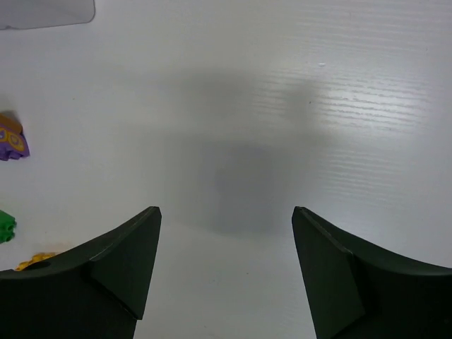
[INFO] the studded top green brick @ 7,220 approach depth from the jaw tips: 88 mm.
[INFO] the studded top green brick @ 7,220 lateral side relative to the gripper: Left.
